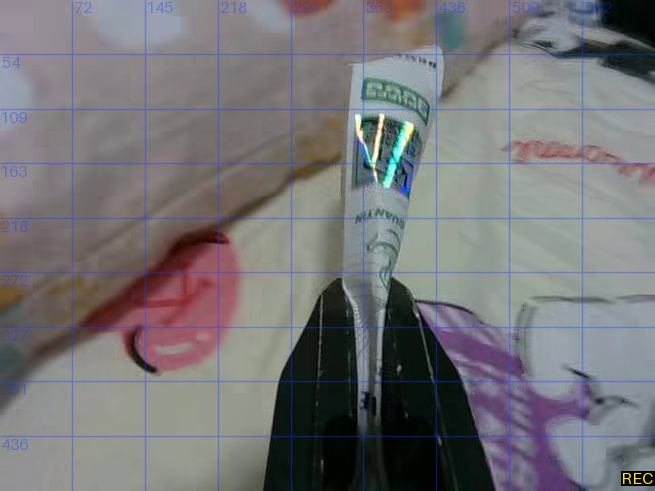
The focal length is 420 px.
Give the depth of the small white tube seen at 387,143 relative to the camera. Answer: 11.5 centimeters
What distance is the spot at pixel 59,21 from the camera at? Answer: 14.3 centimeters
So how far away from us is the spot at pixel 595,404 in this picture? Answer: 18.1 centimeters
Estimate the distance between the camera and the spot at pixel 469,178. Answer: 27.3 centimeters
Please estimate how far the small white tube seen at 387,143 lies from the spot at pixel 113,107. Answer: 9.8 centimeters
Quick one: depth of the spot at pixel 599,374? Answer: 18.9 centimeters
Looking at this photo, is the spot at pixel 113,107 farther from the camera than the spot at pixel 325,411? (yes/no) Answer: yes
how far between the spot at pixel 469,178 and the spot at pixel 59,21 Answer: 22.4 centimeters
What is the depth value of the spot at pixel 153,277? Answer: 18.8 centimeters
